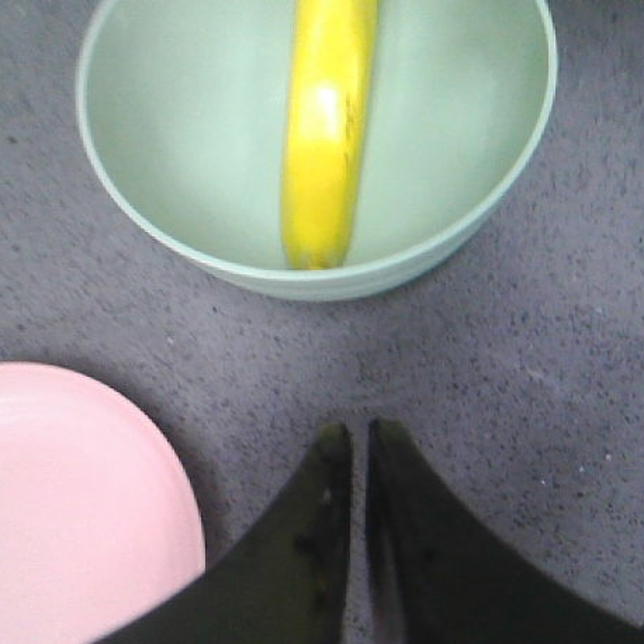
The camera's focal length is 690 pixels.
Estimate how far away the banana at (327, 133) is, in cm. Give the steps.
Physical size ≈ 3.6 cm
Opposite edges: (285, 130), (362, 137)
Size in the image = sqrt((362 - 285)^2 + (137 - 130)^2) = 77 px
Depth = focal length * physical size / size in the image = 690 * 3.6 / 77 = 32.3 cm
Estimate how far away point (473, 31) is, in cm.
32.3
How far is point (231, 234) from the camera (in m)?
0.326
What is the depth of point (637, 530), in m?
0.296
